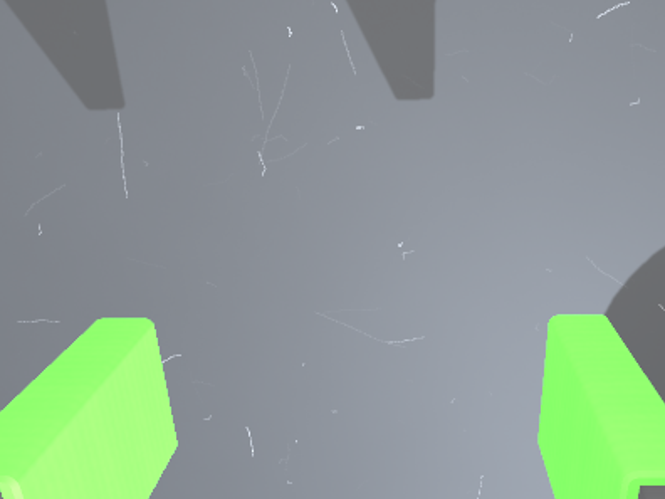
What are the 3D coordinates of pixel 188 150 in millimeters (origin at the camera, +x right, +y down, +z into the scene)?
(-36, -26, 143)

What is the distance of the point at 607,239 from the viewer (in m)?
0.14

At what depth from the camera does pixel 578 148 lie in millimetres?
130

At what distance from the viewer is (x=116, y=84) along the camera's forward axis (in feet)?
0.45

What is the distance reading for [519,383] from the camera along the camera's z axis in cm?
16.1

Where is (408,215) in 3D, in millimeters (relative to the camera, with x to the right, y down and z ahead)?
(21, -9, 143)

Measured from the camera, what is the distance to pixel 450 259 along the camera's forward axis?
0.482 feet

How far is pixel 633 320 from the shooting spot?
148 millimetres

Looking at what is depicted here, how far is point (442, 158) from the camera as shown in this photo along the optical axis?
0.14 meters

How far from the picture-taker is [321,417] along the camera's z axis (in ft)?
0.57

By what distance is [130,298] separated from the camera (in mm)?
163

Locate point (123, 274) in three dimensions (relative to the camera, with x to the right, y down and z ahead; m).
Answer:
(-0.056, 0.006, 0.160)
